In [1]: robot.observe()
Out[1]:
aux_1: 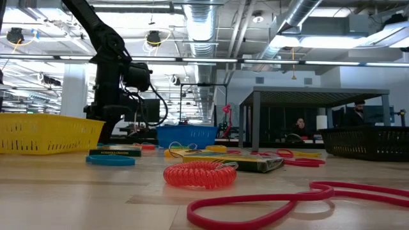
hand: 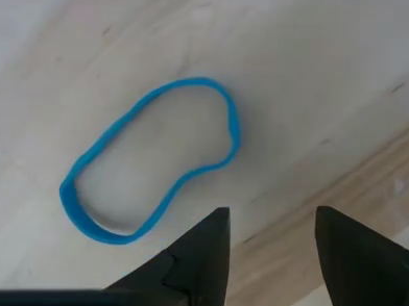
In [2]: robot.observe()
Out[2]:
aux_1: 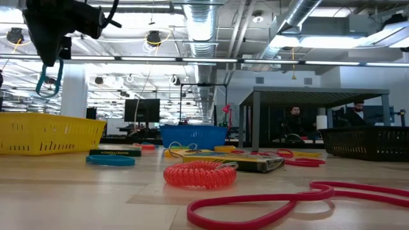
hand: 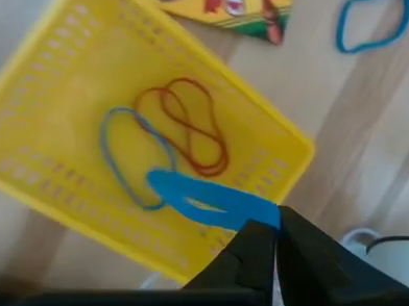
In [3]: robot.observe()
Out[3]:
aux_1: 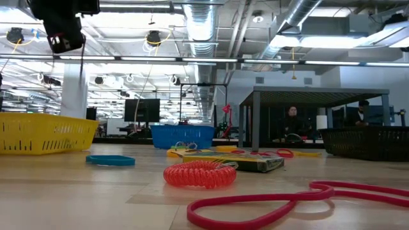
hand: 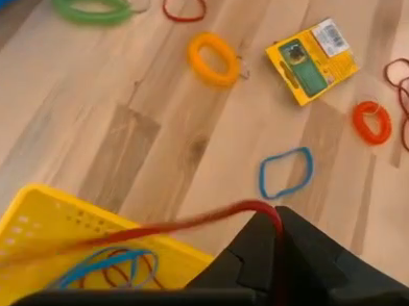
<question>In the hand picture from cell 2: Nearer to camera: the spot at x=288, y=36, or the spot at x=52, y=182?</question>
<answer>the spot at x=52, y=182</answer>
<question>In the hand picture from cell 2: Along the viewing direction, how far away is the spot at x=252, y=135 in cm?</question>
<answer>~24.1 centimeters</answer>
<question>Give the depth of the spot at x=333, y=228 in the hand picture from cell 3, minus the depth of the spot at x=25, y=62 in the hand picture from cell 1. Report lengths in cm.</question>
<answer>21.0 centimeters</answer>
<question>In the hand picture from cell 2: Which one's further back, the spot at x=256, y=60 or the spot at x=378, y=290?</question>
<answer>the spot at x=256, y=60</answer>
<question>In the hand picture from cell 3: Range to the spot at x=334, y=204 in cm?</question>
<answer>~33.4 centimeters</answer>
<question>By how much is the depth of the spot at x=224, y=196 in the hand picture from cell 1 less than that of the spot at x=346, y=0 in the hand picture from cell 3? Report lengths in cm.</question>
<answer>30.3 centimeters</answer>
